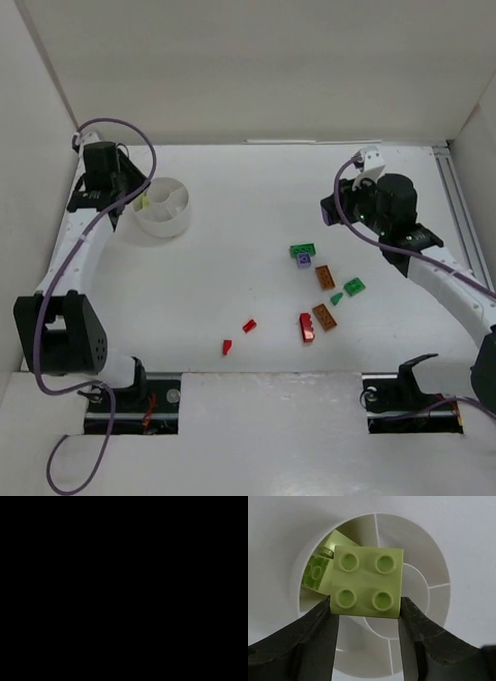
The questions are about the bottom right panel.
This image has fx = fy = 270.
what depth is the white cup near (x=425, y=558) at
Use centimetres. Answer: 25.8 centimetres.
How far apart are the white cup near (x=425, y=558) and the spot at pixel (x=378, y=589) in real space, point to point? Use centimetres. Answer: 14.2 centimetres.
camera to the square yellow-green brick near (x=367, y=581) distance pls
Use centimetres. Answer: 12.8 centimetres.
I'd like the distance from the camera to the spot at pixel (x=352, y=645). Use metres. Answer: 0.304 metres.
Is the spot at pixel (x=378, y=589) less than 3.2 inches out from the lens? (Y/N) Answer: N.
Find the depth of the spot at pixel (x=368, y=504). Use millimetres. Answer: 320 millimetres.
